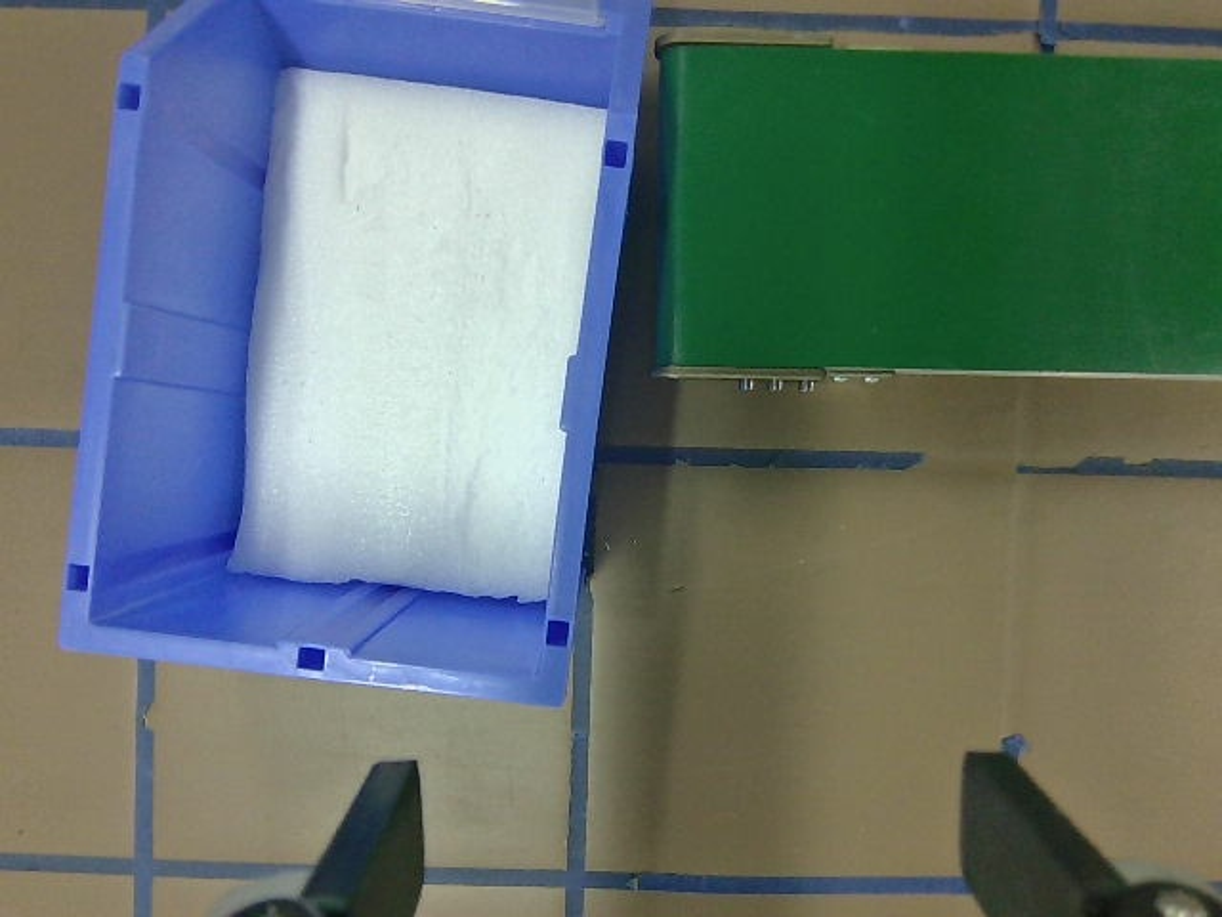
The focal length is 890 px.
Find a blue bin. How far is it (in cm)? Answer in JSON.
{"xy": [149, 591], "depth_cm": 38.7}
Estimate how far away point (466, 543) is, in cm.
45.3
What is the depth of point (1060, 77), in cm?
41.3
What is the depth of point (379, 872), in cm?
12.1
